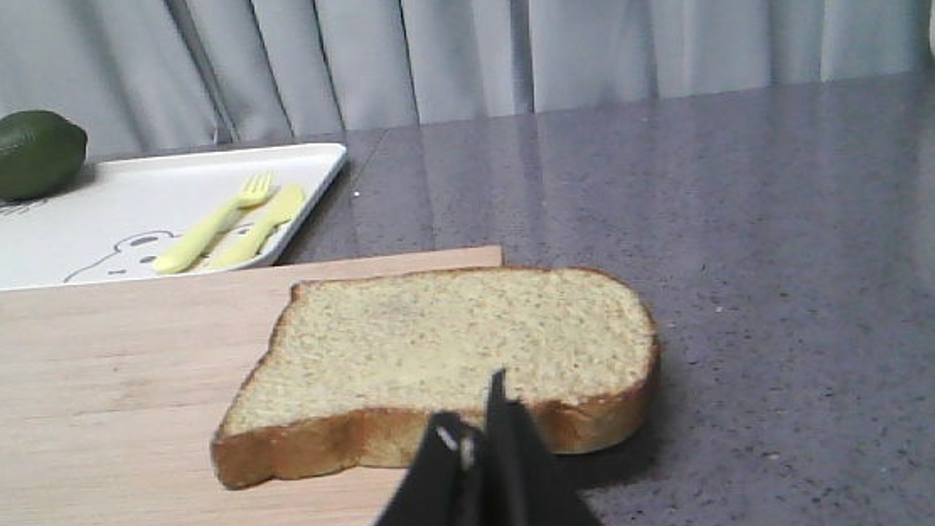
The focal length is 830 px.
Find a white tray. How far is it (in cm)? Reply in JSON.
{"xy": [96, 231], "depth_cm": 56.0}
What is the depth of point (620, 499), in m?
0.254
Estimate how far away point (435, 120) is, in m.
0.775
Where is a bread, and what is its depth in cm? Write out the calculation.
Position in the image: (366, 356)
Endpoints: (240, 388), (655, 345)
Apparent size = sqrt((655 - 240)^2 + (388 - 345)^2) = 417 px
Real size ≈ 14.0 cm
Depth = focal length * real size / apparent size = 830 * 14.0 / 417 = 27.9 cm
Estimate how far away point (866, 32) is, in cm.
70.4
